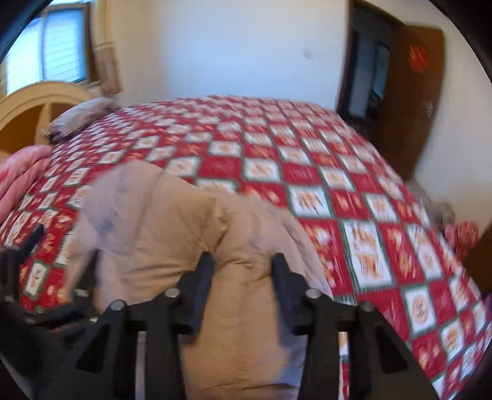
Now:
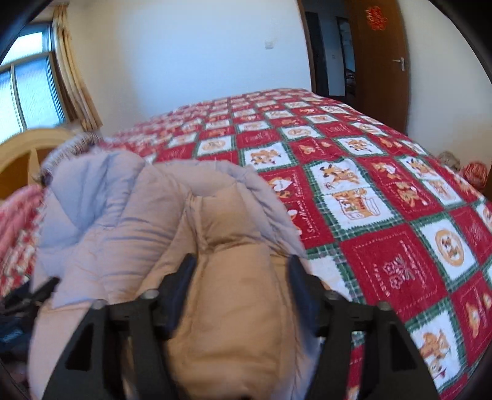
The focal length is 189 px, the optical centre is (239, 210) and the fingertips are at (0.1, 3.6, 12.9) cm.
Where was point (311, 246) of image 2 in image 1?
[339, 295]
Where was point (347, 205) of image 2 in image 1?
[365, 266]
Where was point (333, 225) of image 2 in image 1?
[354, 281]
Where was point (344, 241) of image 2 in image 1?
[358, 294]
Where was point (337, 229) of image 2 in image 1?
[356, 284]
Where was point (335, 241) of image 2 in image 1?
[354, 294]
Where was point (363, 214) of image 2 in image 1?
[373, 276]
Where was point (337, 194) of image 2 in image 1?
[360, 255]
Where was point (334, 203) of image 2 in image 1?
[357, 263]
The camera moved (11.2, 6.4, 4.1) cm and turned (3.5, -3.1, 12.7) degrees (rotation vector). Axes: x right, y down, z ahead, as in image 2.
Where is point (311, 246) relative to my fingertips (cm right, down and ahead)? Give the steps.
Match in image 1: (339, 295)
Lens distortion: too large to triangulate
Depth ≈ 16.7 cm
Right of the camera ≈ 6.8 cm
Down from the camera ≈ 3.4 cm
Offset = (right, down, depth) - fingertips = (6.8, 3.4, 16.7) - (0.1, 3.6, 12.9) = (6.7, -0.2, 3.8) cm
Would closing now pinch that exact spot? no
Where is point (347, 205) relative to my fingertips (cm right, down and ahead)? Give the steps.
Match in image 1: (365, 266)
Lens distortion: too large to triangulate
Depth ≈ 19.3 cm
Right of the camera ≈ 12.4 cm
Down from the camera ≈ -0.6 cm
Offset = (right, down, depth) - fingertips = (12.4, -0.6, 19.3) - (0.1, 3.6, 12.9) = (12.3, -4.2, 6.4) cm
Would closing now pinch that exact spot? no
